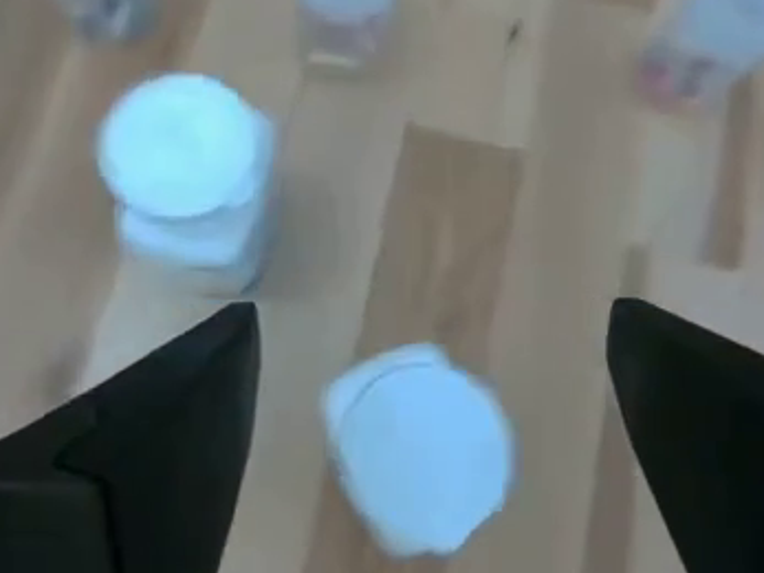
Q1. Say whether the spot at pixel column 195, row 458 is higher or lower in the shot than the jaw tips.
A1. lower

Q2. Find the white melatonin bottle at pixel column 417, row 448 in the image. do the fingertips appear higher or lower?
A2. higher

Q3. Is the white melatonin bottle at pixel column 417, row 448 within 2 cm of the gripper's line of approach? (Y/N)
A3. N

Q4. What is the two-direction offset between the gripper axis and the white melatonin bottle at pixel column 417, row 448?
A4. right by 0.1 cm, down by 5.0 cm

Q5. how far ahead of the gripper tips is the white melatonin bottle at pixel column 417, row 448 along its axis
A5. 3.6 cm

